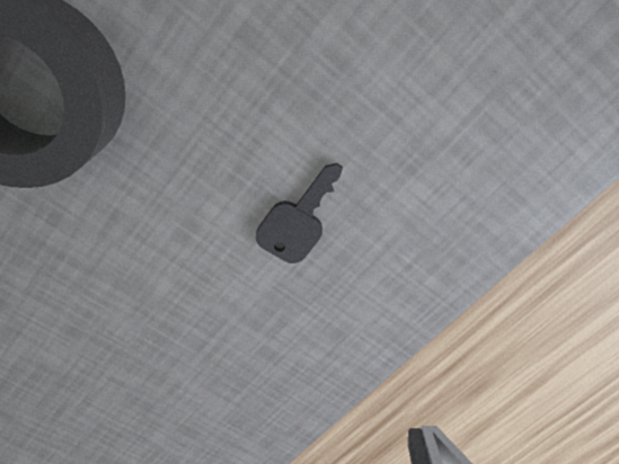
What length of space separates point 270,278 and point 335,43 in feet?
0.28

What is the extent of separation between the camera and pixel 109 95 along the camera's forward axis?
5.34 inches

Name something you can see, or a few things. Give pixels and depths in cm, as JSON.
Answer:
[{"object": "key", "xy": [297, 220], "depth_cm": 16.5}]

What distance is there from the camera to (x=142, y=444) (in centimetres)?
21.9

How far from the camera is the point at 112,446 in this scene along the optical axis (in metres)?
0.22

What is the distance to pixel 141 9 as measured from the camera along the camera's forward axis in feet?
0.45

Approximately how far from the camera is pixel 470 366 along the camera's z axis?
0.20 meters

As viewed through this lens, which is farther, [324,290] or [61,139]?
[324,290]

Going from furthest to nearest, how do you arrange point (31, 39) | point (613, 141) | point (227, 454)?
1. point (227, 454)
2. point (613, 141)
3. point (31, 39)

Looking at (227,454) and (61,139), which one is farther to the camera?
(227,454)

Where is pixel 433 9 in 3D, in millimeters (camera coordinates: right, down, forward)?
(35, -63, 137)

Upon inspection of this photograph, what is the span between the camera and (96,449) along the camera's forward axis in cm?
22.0

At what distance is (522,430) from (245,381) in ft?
0.41

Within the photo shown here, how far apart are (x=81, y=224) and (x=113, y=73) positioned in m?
0.06

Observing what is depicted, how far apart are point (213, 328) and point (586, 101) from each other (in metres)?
0.15

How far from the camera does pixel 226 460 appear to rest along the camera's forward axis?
224mm

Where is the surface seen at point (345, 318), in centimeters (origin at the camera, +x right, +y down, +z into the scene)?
(1.4, 3.3, 18.8)

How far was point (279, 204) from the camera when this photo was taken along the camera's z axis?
6.41 inches
